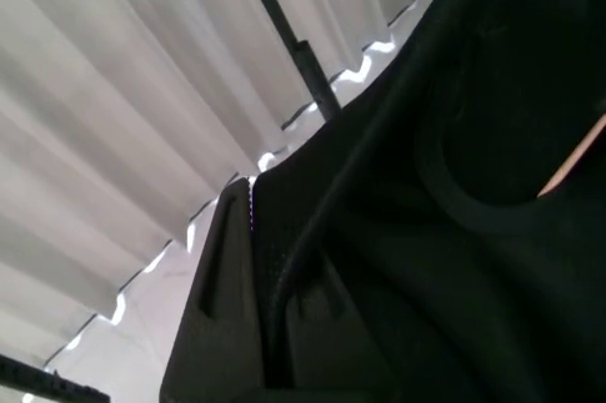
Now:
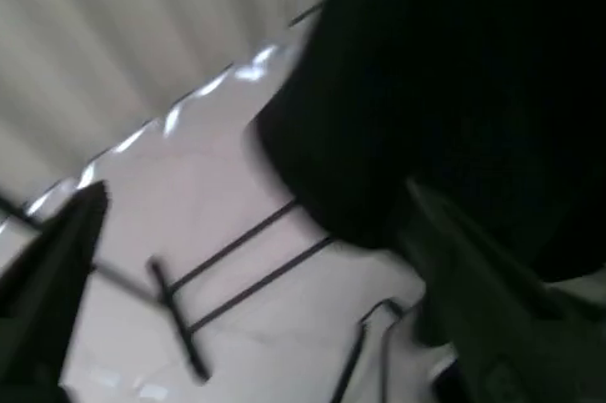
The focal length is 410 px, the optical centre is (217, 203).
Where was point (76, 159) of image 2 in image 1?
[107, 291]
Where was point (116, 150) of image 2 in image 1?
[145, 271]
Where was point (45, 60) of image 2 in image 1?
[66, 210]
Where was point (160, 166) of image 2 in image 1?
[187, 284]
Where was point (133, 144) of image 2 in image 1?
[159, 262]
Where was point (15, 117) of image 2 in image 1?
[46, 266]
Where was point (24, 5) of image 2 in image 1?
[42, 170]
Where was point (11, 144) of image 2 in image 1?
[46, 290]
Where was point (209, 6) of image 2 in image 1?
[205, 130]
